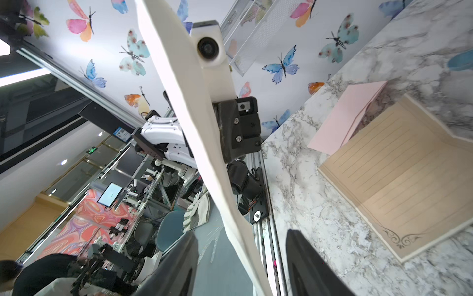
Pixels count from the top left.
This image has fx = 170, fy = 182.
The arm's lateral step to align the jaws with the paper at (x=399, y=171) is 28.5 cm to the right.
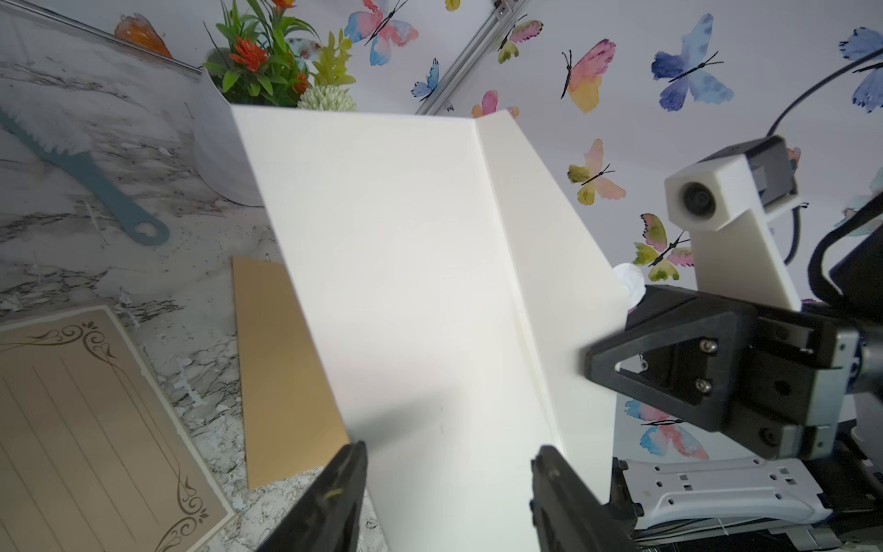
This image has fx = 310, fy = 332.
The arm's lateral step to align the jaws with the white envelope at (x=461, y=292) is 0.7 cm to the right.
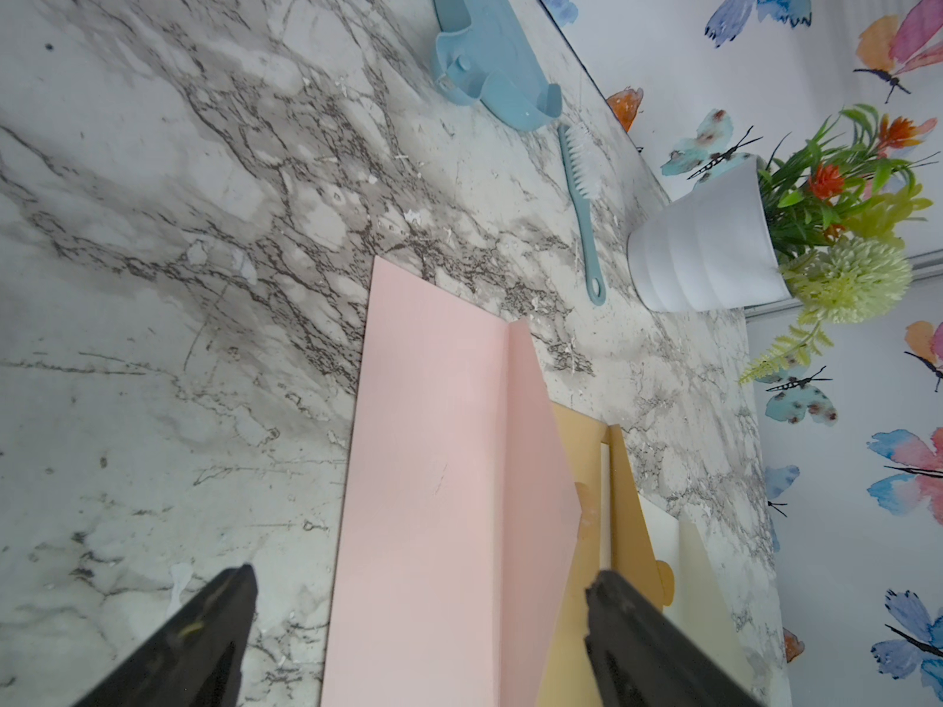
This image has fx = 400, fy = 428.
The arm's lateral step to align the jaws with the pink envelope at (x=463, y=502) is 2.6 cm to the right.
